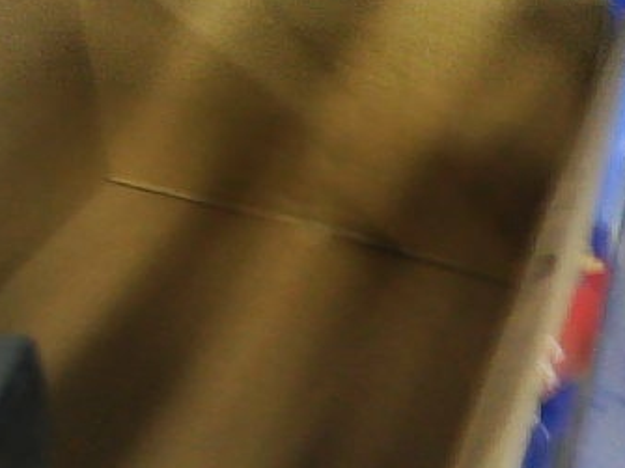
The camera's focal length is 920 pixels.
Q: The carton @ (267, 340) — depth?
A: It's about 0.515 metres away.
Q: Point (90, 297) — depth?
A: It's about 0.540 metres away.
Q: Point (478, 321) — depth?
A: It's about 0.518 metres away.
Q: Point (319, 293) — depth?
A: It's about 0.538 metres away.
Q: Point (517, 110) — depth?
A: It's about 0.462 metres away.
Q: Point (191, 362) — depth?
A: It's about 0.505 metres away.
